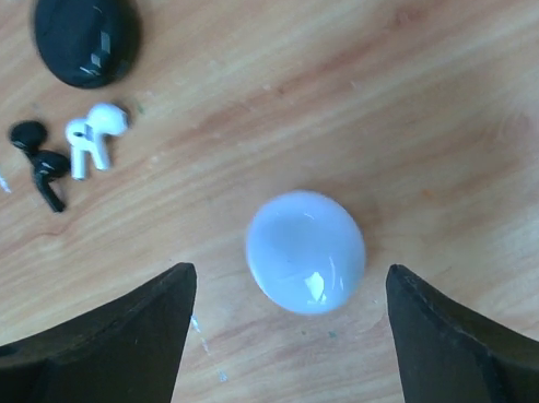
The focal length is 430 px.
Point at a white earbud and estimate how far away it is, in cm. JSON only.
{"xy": [106, 119], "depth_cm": 19.2}
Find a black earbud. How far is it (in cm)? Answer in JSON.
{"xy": [28, 135], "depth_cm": 21.3}
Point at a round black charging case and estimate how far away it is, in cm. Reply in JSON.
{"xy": [86, 21], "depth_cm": 17.6}
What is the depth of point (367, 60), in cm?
16.2
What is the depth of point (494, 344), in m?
0.082
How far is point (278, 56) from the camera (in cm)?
17.3
